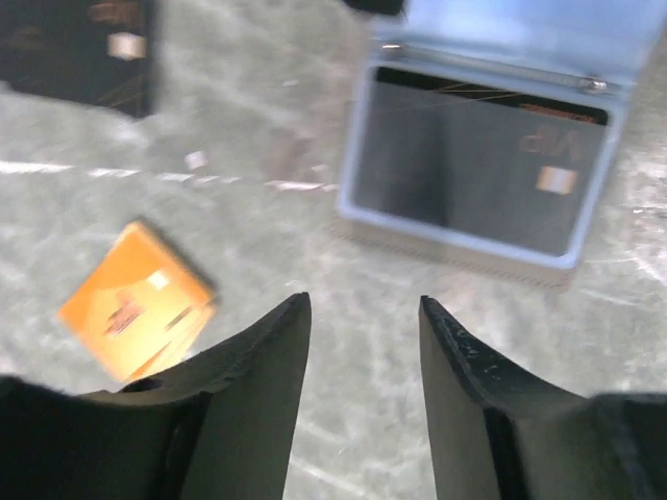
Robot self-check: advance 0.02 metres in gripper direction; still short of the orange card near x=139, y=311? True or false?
true
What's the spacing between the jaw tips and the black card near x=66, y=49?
18.0 centimetres
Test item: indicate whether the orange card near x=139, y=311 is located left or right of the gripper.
left
